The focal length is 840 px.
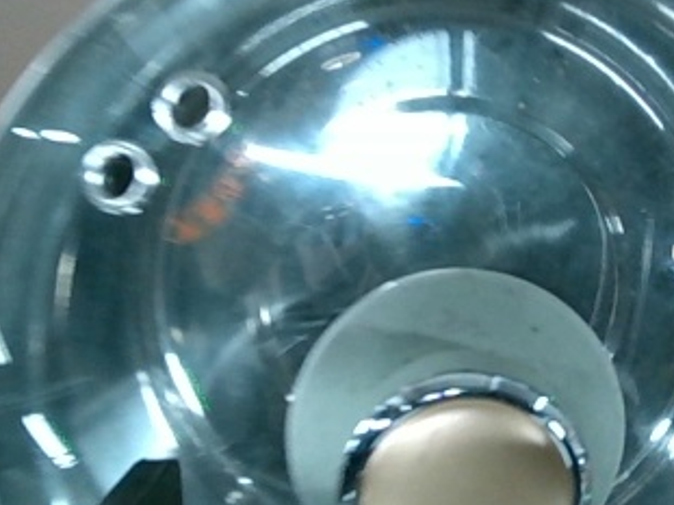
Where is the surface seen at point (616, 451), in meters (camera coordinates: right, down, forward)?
(0.059, 0.043, 0.177)

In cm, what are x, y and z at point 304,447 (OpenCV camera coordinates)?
(-0.6, 3.9, 17.7)

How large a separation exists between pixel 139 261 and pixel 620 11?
0.14 meters

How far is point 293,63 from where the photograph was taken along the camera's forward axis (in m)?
0.21

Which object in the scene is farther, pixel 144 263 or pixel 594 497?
pixel 144 263

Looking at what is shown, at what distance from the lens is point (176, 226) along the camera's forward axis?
9.01 inches

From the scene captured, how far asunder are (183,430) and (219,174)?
0.244ft

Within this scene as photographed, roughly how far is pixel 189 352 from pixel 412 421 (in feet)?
0.35

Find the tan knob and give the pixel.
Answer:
(460, 495)

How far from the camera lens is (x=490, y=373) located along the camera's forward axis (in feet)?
0.52

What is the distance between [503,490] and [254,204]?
110mm

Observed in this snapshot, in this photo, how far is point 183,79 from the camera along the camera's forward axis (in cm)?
20.5

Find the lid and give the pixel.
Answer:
(436, 128)

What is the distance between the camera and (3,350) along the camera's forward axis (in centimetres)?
21.8

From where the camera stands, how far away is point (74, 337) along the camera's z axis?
22.8cm

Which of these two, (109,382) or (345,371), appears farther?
(109,382)

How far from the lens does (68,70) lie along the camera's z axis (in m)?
0.19

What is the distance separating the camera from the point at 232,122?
0.22m

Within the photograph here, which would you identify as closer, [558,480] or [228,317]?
[558,480]
